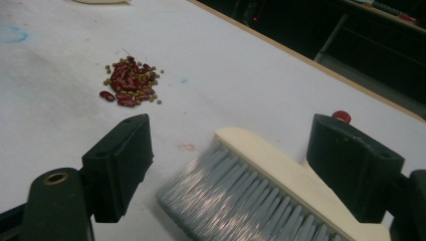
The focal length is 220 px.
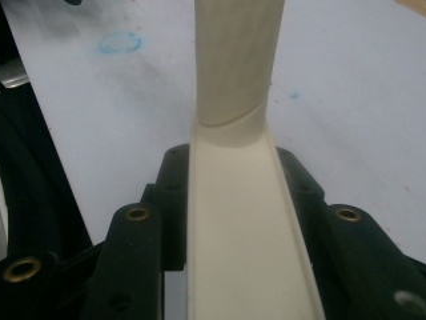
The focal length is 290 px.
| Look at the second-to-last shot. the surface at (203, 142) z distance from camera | 0.20m |
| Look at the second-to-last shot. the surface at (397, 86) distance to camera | 1.34m |
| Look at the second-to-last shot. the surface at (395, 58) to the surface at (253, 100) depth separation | 1.01m |
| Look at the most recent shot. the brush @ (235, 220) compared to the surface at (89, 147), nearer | the brush @ (235, 220) |
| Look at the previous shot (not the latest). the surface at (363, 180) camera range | 0.07m |
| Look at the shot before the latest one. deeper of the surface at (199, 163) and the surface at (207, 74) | the surface at (207, 74) |
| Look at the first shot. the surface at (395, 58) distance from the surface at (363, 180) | 1.65m |
